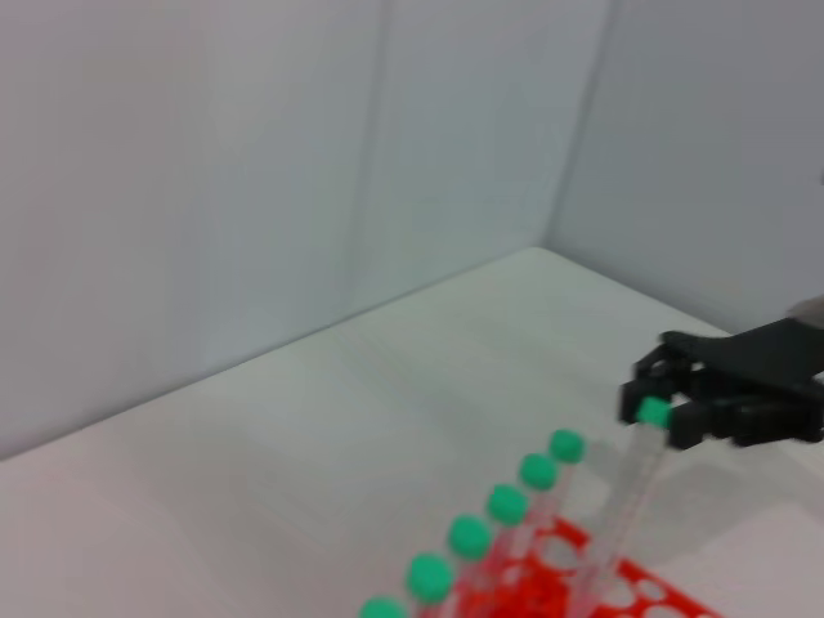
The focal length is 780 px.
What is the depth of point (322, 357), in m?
0.70
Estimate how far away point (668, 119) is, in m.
0.88
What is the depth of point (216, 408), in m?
0.61
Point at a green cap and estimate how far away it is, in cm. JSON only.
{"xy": [430, 576], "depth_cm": 35.0}
